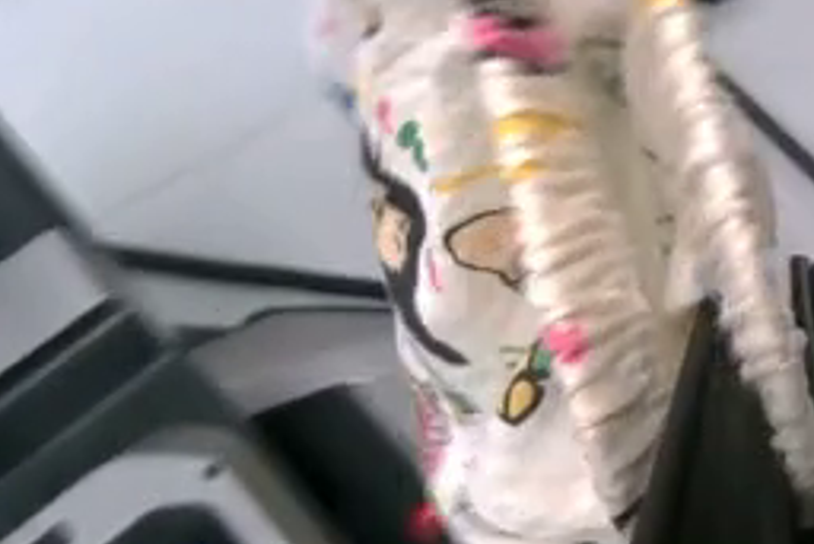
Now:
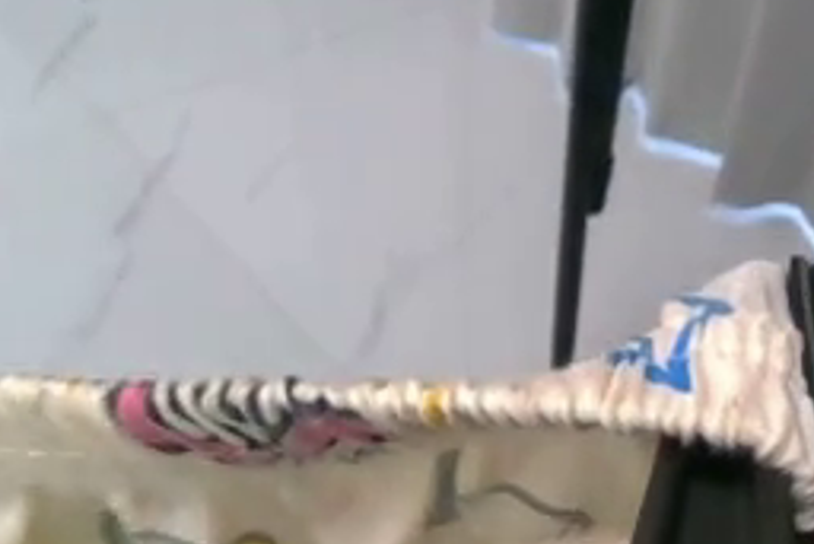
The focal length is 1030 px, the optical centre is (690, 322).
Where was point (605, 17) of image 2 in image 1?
out of view
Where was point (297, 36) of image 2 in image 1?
out of view
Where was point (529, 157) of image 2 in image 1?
out of view
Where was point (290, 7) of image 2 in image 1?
out of view
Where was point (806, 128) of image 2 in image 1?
out of view
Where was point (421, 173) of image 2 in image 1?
out of view
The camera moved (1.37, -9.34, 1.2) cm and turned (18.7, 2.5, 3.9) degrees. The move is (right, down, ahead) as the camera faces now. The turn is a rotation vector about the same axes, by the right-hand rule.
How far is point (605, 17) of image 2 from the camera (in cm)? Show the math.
Same point in image 1: out of view, so can't triangulate
Depth by eye ≈ 79.9 cm
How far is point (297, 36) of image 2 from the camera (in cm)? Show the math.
Same point in image 1: out of view, so can't triangulate
Depth by eye ≈ 173.8 cm
